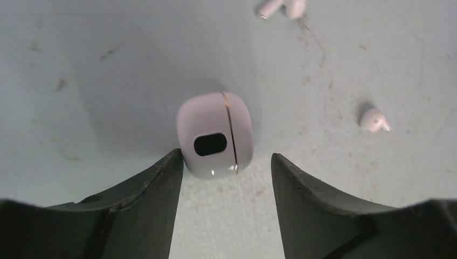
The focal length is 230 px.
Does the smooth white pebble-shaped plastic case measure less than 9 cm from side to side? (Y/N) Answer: Y
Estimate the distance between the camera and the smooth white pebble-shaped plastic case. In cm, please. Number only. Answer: 13
